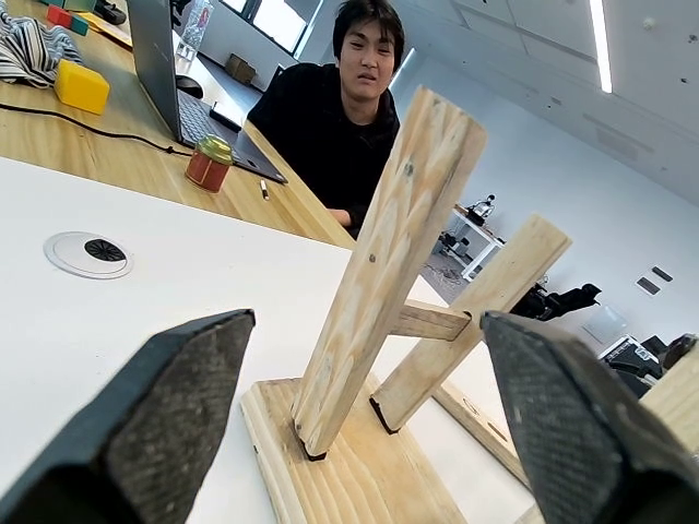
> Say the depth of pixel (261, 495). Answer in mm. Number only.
212
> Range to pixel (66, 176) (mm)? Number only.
334
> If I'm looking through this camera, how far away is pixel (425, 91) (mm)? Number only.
144
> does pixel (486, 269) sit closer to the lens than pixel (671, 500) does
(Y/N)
N
